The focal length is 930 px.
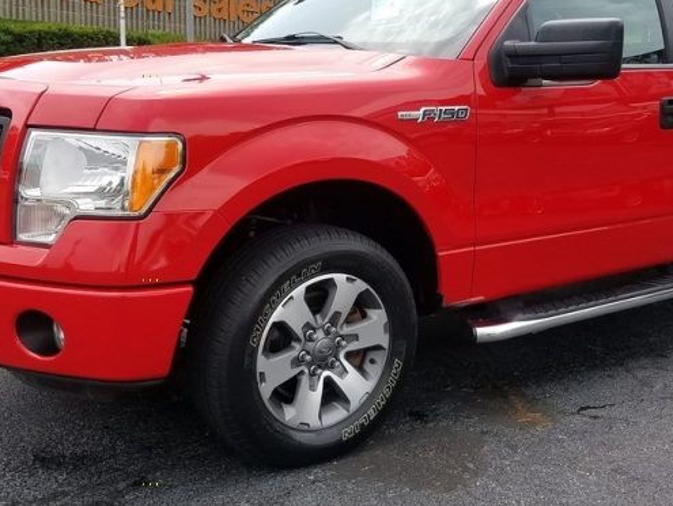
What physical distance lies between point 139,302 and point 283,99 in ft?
2.55

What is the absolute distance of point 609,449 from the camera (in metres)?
3.46

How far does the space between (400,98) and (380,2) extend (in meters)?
0.90

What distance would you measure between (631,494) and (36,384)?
1.96 meters

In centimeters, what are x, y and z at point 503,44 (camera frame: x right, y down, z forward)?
(63, -79, 346)

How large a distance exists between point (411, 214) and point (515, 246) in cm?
52

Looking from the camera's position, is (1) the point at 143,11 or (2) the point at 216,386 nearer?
(2) the point at 216,386

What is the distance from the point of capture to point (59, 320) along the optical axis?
281cm

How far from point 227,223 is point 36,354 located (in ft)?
2.24

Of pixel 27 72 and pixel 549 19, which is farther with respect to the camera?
pixel 549 19

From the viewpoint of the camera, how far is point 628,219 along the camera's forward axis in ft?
13.2

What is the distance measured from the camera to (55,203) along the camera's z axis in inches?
111

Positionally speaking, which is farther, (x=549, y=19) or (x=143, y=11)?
(x=143, y=11)

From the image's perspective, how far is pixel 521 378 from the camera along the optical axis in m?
4.20

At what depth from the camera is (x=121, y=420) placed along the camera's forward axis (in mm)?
3690

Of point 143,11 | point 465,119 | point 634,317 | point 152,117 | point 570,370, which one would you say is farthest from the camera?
point 143,11

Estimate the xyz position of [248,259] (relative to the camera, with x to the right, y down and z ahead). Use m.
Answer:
(-0.28, 0.02, 3.06)

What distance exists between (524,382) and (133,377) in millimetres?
1929

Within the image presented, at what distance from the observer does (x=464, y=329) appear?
4030 mm

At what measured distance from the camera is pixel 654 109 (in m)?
3.98

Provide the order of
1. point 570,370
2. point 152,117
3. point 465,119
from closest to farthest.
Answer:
1. point 152,117
2. point 465,119
3. point 570,370

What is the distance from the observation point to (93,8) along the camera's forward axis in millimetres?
18007

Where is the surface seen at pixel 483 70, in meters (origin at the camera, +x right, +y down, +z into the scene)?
(0.55, -0.69, 3.45)
